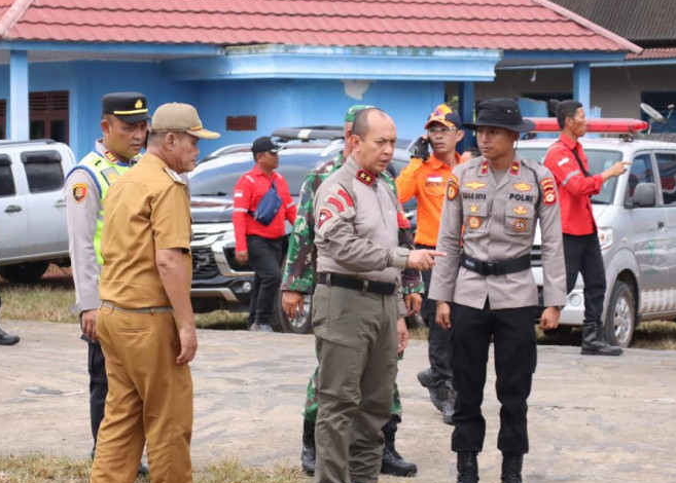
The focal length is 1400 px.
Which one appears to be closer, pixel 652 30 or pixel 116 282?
pixel 116 282

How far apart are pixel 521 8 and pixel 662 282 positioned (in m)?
10.6

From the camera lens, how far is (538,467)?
7.37 metres

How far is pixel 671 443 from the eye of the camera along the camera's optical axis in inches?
310

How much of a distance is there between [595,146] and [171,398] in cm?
716

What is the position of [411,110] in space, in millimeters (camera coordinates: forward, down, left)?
(20805, -1948, -1085)

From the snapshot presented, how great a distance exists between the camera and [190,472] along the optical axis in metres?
6.08

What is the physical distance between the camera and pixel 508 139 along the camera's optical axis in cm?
687

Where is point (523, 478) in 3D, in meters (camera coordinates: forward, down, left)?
(7.15, 1.21, -0.94)

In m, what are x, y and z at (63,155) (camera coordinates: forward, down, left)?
(16.81, -1.03, 3.30)

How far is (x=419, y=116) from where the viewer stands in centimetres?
2091

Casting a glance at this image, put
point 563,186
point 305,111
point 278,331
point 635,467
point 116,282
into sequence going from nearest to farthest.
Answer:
point 116,282 → point 635,467 → point 563,186 → point 278,331 → point 305,111

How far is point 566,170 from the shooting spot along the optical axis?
10678mm

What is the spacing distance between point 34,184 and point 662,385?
9121mm

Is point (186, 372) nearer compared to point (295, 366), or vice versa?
point (186, 372)

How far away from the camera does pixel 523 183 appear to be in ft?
22.4

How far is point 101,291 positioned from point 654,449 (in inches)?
132

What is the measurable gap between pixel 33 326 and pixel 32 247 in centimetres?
327

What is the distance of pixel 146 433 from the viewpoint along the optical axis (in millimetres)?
6027

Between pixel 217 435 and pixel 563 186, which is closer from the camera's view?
pixel 217 435

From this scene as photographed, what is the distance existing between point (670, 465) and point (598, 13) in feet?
71.8

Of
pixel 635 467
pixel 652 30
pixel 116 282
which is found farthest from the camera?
pixel 652 30

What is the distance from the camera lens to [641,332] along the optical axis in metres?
14.2
